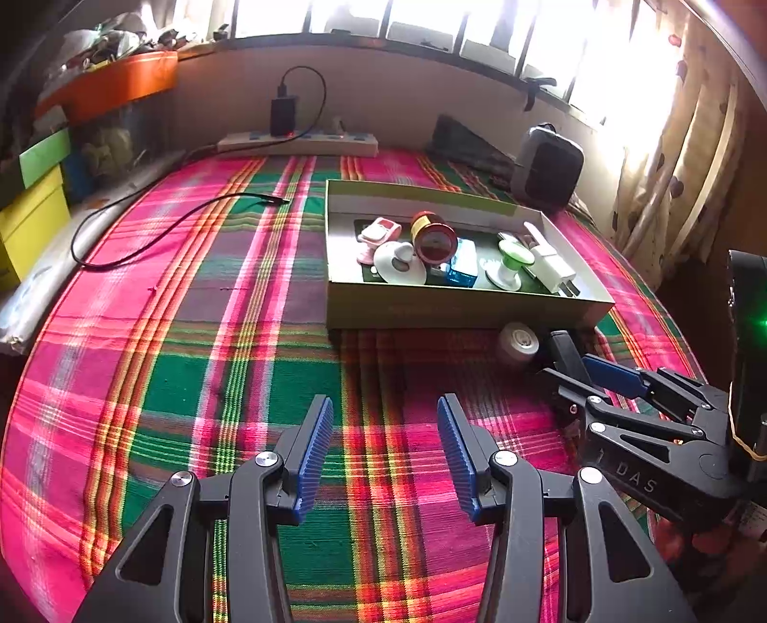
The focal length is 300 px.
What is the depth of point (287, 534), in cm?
9.8
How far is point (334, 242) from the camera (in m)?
0.23
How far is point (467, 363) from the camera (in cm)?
17.5
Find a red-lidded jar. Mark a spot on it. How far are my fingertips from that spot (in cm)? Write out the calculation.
Where the fingertips would meet: at (382, 402), depth ≈ 13.1 cm
Red-lidded jar: at (435, 241), depth ≈ 20.1 cm
Forward = object depth - fingertip depth = 20.1 - 13.1 = 7.0 cm
Right of the fingertips ≈ 3.7 cm
Down from the fingertips ≈ -9.4 cm
Straight-line distance = √(forward² + right² + down²) = √(7.0² + 3.7² + (-9.4)²) = 12.3 cm
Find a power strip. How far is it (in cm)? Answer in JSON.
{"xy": [318, 144], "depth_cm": 38.2}
